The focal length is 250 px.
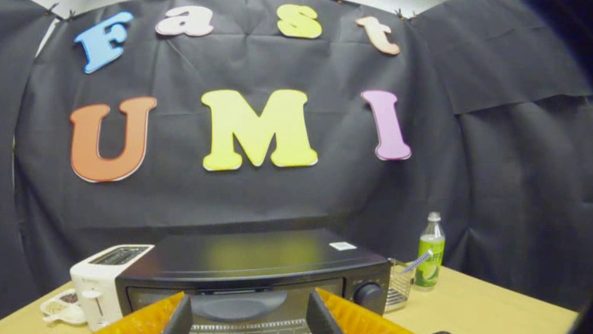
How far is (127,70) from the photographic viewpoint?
70.7cm

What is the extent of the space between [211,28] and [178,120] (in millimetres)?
515

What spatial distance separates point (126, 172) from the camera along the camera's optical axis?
616 mm

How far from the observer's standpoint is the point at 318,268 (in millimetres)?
249

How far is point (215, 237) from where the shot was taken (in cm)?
41.3

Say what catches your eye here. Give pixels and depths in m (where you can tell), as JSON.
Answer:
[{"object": "wire basket", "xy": [400, 285]}, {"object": "green bottle", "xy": [430, 250]}, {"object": "small white dish", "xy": [61, 307], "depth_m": 0.249}, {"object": "white pop-up toaster", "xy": [102, 283], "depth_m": 0.235}, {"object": "black toaster oven", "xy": [250, 279], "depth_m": 0.222}, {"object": "round knob", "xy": [368, 294], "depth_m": 0.239}]

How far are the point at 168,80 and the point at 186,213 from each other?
522 mm

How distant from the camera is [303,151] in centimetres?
78.8

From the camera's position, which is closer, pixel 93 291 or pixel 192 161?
pixel 93 291

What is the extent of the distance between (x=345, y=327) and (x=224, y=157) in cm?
67.6

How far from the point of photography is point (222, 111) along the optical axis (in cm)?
76.5

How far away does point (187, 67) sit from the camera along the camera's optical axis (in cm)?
77.5

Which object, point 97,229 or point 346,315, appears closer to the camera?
point 346,315

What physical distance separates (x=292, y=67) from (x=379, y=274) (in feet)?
2.842

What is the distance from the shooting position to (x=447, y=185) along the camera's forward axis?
925 millimetres

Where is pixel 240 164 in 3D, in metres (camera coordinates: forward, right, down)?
(0.723, -0.162, -0.011)

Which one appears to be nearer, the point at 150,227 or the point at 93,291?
the point at 93,291

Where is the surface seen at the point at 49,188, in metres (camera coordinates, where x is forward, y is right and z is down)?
(0.512, -0.763, 0.037)
